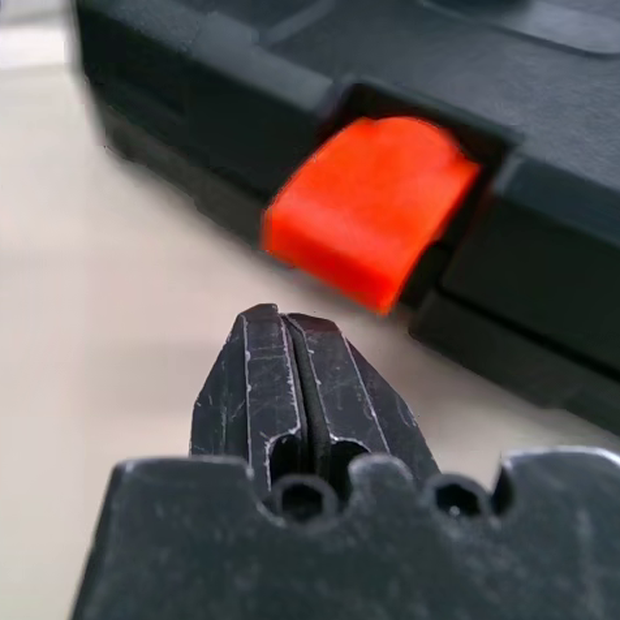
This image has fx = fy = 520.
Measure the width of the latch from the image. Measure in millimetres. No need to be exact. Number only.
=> 29
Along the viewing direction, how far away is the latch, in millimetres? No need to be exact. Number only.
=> 90
